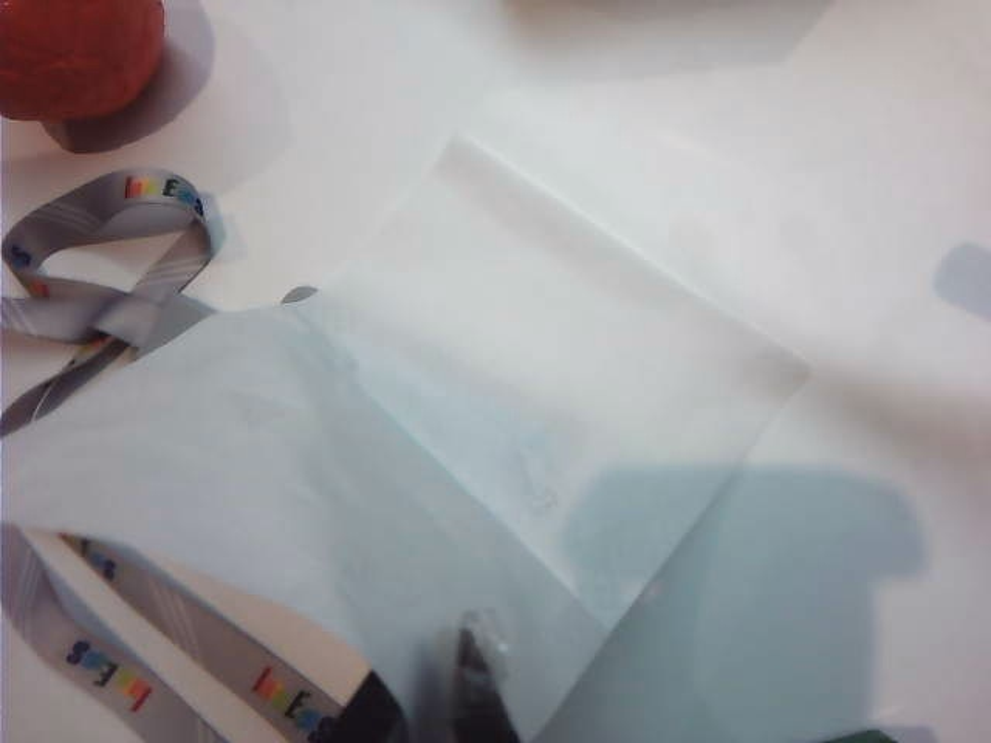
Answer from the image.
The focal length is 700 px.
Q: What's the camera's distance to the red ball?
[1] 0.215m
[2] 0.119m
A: [1] 0.215m
